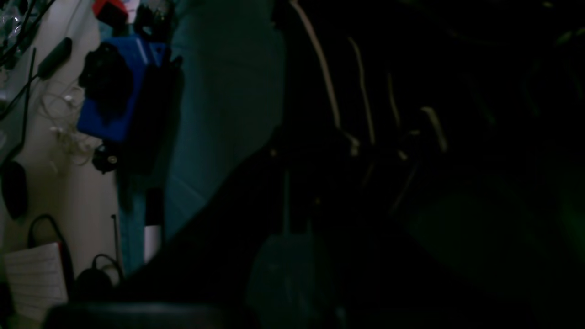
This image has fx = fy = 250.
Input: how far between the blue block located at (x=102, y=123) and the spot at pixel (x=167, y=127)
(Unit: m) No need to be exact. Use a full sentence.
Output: distance from the blue block located at (x=102, y=123) to the spot at pixel (x=167, y=127) is roughly 0.07 meters
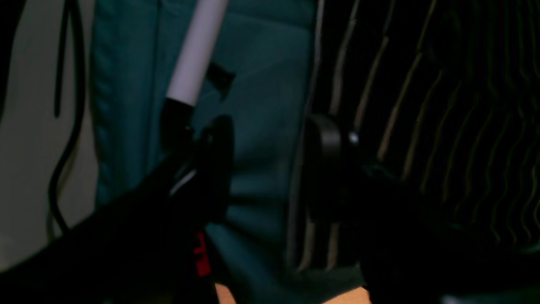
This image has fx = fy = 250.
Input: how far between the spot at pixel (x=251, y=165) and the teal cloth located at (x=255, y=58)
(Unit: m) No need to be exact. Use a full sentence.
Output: distance from the spot at pixel (x=251, y=165) to the teal cloth located at (x=255, y=58) is roughly 0.07 meters
